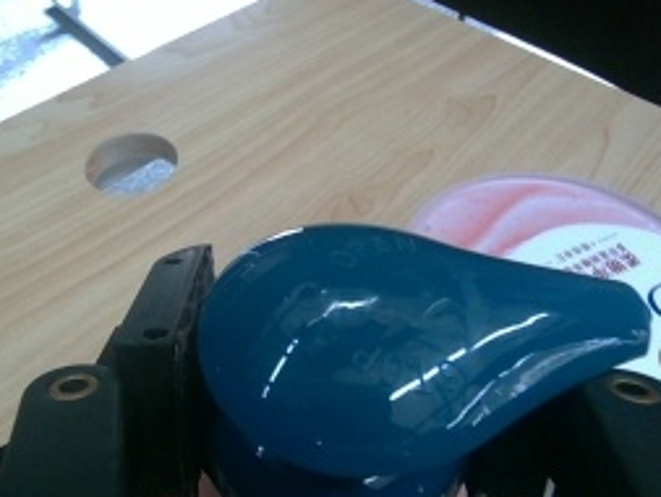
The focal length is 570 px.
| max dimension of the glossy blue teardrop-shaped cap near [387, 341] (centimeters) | 4.5 |
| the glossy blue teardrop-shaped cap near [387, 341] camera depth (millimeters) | 69 |
